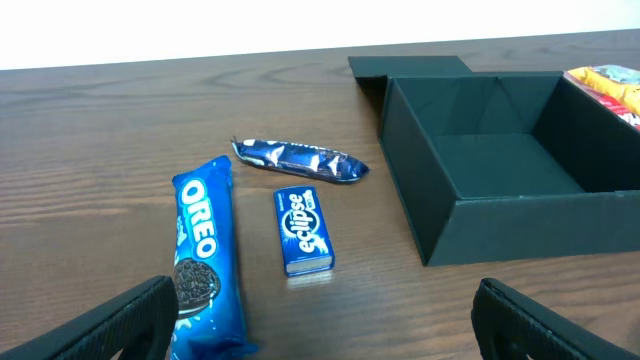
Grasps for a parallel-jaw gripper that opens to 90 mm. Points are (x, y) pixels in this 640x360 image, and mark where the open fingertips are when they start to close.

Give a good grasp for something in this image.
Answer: [[266, 239], [335, 227]]

